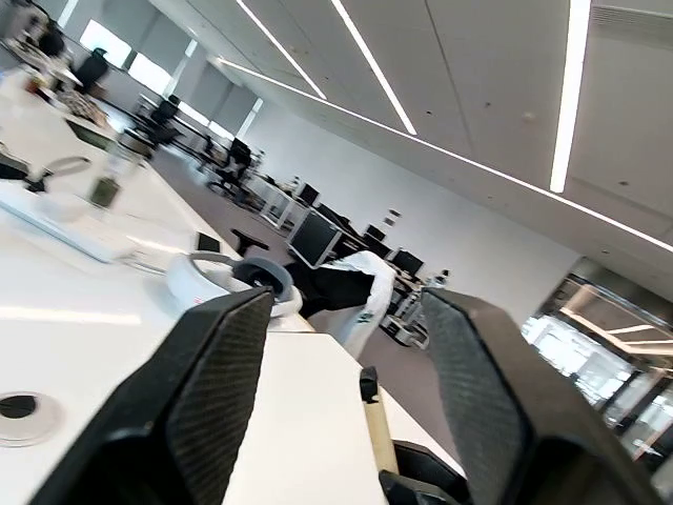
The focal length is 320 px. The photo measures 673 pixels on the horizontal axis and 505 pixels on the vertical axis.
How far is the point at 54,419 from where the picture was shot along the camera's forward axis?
27.6 centimetres

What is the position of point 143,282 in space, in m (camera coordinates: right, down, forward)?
(-0.350, 0.012, 0.559)

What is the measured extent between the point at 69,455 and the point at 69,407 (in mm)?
342

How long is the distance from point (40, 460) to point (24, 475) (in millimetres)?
15

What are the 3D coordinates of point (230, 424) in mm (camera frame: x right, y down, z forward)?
(-25, 34, 72)

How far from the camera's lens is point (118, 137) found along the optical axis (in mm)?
694

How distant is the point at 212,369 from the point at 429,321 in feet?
0.191

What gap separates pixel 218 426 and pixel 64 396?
346mm

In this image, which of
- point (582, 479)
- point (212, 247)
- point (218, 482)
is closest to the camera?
point (582, 479)

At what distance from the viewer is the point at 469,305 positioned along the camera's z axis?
0.238ft

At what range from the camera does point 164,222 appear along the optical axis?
2.896 feet

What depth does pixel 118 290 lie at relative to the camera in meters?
0.496

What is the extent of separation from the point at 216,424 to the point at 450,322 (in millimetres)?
56

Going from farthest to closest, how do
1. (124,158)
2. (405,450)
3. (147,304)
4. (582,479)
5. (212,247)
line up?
(212,247)
(124,158)
(147,304)
(405,450)
(582,479)

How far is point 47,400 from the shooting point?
11.22 inches

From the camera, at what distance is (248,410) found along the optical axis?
0.082m

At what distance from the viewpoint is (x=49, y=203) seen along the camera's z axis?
50.3 cm

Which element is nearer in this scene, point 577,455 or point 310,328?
point 577,455

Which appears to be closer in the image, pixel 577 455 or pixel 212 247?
pixel 577 455

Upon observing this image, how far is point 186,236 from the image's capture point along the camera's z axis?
88.8 cm

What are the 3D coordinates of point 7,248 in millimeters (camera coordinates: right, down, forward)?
(-461, -37, 433)

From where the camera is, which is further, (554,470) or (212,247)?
(212,247)

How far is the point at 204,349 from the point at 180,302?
1.887 ft
